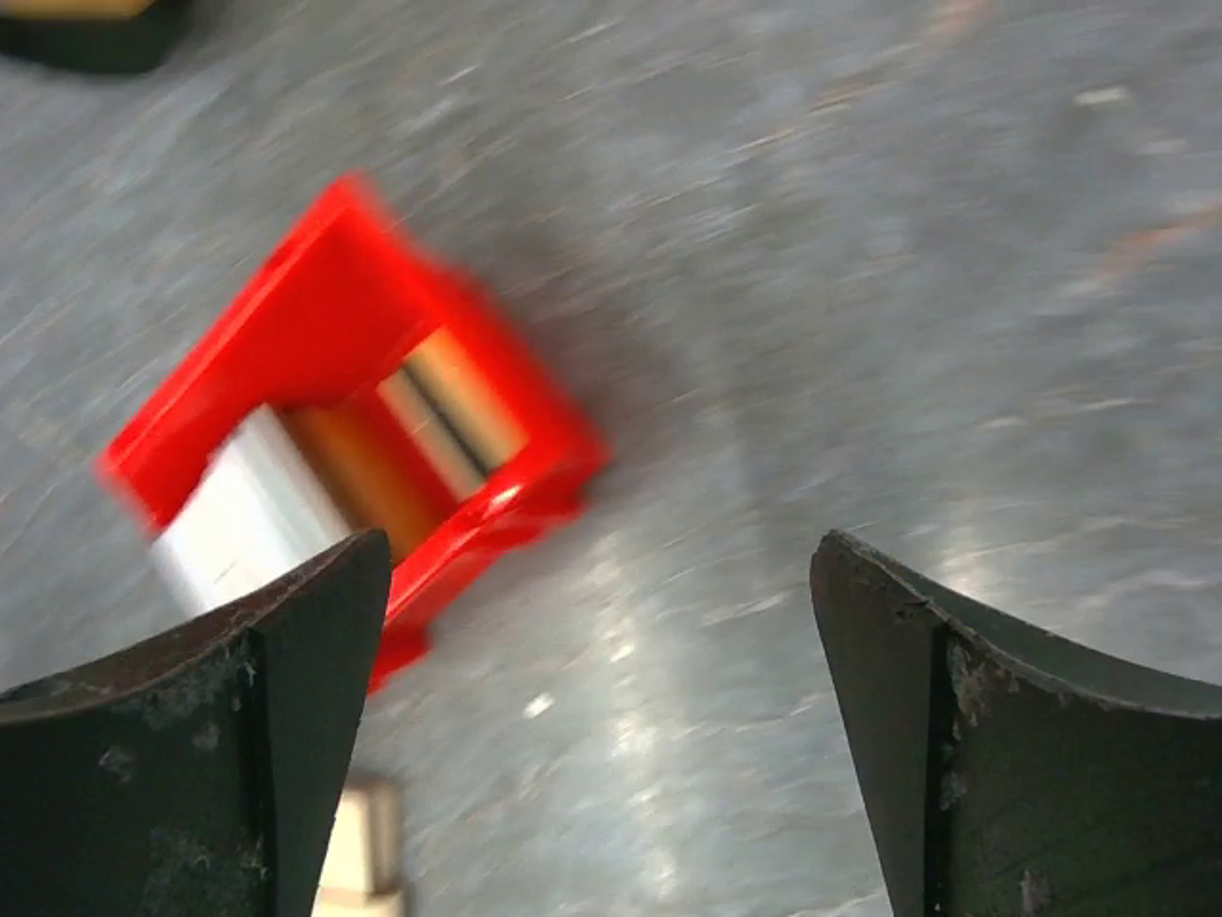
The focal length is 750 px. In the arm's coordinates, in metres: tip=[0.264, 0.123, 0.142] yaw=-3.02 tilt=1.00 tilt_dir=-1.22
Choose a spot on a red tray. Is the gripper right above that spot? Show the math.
Red tray: pixel (346, 297)
Where the gripper would land: (723, 533)
Gap right in the picture ≈ -0.123 m
Gap up in the picture ≈ 0.085 m
Picture right, in the arm's axes = (cos(yaw), sin(yaw)) = (cos(-3.02), sin(-3.02)) = (-0.993, -0.121)
Picture up, in the arm's axes = (-sin(yaw), cos(yaw)) = (0.121, -0.993)
Move = gap right · picture right + gap up · picture up = -0.123 · (-0.993, -0.121) + 0.085 · (0.121, -0.993) = (0.132, -0.070) m
New position = tip + move = (0.264, 0.123) + (0.132, -0.070) = (0.396, 0.053) m
Distance to move = √(0.132² + (-0.070)²) = 0.149 m
Lined up (within 0.02 m)? 0.149 ≥ 0.02, so no
